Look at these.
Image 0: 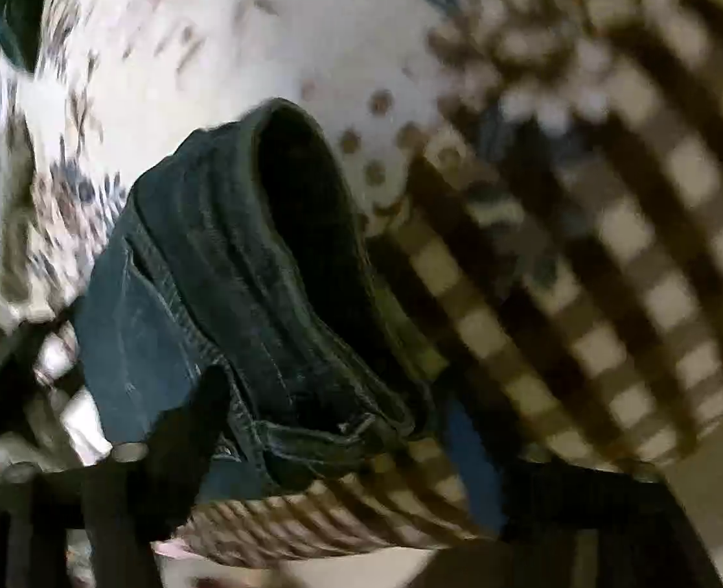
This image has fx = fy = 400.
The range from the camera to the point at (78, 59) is 13.3 in.
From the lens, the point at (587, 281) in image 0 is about 5.2 in away.
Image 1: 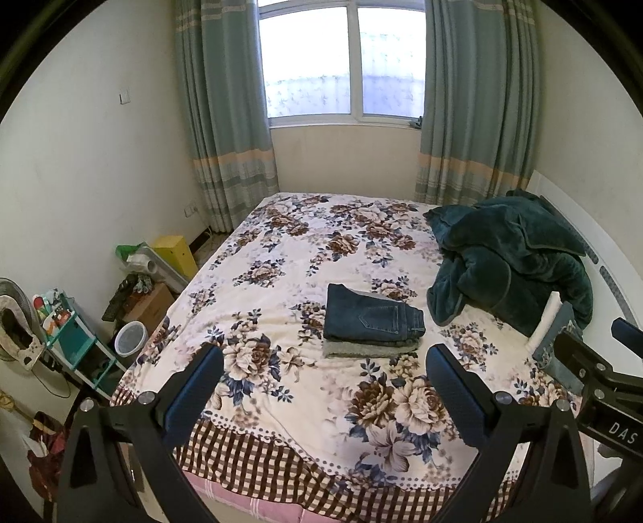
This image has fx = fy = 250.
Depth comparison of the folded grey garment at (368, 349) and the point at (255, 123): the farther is the point at (255, 123).
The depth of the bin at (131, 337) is 42.9 in.
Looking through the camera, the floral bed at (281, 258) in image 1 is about 43.8 in away.
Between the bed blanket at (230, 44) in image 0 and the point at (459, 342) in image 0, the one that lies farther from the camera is the bed blanket at (230, 44) in image 0.
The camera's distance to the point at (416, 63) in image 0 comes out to 5.8 in.
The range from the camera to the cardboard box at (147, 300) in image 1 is 49.9 in.
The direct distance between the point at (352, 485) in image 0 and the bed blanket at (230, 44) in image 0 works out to 11.6 in.
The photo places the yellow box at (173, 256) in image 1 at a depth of 59.7 in.
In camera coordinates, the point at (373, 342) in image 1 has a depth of 27.6 in.
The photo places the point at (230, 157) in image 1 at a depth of 67.3 in.
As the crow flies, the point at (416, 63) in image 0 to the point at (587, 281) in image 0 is 4.4 in.
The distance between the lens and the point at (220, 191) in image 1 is 75.0 in.
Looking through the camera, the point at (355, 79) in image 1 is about 53.0 in away.
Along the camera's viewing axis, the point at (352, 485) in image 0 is 9.6 in out.
